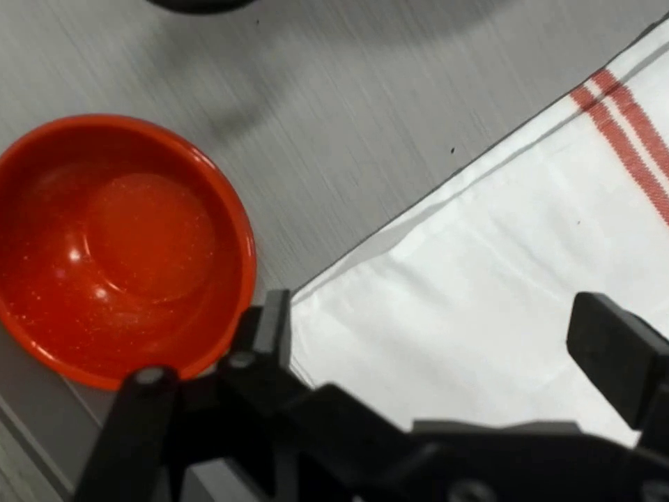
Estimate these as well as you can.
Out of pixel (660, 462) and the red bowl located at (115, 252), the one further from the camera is the red bowl located at (115, 252).
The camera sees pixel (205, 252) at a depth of 12.9 inches.
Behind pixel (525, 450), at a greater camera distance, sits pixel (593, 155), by 8.0 inches.
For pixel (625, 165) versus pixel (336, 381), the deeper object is pixel (336, 381).
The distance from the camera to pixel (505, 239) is 12.3 inches.
